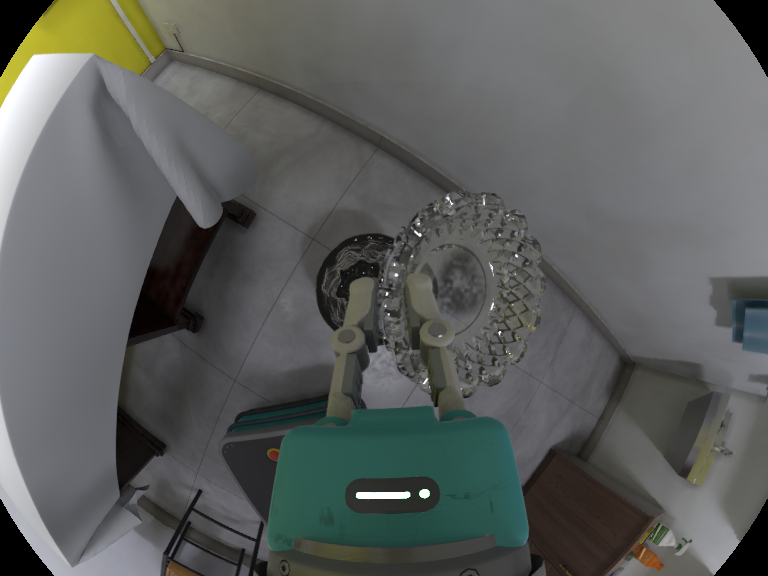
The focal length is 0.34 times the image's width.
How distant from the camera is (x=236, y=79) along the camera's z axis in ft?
2.571

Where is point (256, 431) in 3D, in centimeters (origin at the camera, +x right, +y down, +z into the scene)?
(-36.0, 40.6, 61.0)

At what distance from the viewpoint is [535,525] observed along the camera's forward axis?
813 mm

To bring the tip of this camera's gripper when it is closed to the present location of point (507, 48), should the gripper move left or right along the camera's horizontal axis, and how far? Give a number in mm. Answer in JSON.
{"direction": "right", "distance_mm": 226}

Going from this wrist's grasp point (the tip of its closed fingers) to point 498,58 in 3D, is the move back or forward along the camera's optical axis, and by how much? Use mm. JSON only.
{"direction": "forward", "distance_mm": 221}

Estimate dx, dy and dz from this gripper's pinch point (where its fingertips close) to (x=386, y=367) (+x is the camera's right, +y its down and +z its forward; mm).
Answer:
(5, 282, 810)

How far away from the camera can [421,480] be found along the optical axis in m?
0.043

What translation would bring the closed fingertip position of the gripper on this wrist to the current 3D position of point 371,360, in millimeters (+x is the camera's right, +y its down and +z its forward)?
(-48, 252, 800)

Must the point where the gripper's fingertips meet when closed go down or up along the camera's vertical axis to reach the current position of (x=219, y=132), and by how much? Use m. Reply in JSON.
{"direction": "up", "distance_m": 0.315}

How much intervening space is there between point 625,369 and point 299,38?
2378 mm

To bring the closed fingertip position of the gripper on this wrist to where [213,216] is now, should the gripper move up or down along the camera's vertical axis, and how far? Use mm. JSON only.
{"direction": "up", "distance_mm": 143}

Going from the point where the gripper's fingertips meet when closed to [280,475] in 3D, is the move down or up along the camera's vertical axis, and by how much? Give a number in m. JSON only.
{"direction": "down", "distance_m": 0.035}

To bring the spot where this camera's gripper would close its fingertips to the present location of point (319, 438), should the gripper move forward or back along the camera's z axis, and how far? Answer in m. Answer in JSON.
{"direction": "back", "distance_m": 0.067}

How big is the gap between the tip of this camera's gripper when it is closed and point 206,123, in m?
0.492

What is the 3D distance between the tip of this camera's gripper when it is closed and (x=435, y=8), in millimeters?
568

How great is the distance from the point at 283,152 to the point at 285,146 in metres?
0.027

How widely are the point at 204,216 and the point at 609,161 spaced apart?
83.7 centimetres

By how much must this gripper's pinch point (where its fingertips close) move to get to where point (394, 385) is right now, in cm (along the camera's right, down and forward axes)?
(3.5, 35.6, 81.7)

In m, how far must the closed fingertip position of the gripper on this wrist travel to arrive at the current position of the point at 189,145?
0.449

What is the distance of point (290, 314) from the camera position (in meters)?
0.867
